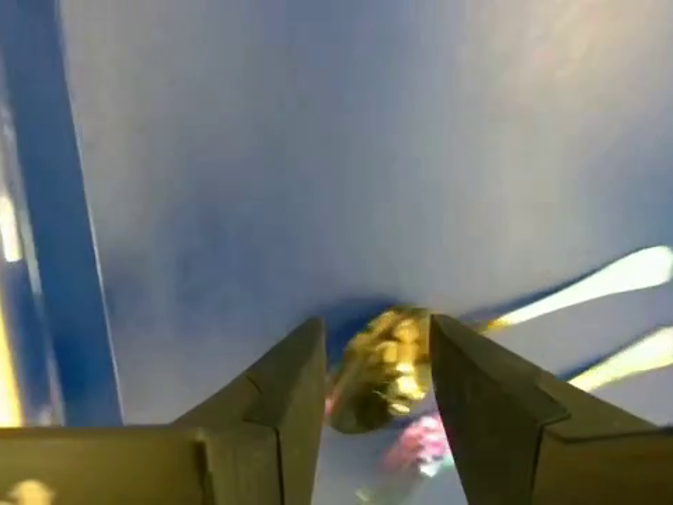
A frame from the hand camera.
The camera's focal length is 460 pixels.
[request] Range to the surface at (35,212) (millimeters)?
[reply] 129
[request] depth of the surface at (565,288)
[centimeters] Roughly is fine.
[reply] 22
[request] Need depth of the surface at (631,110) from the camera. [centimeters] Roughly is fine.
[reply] 23
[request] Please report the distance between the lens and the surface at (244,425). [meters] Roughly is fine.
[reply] 0.06
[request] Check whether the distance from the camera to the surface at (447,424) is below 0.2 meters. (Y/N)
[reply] Y
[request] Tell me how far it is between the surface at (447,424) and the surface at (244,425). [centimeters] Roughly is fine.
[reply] 5
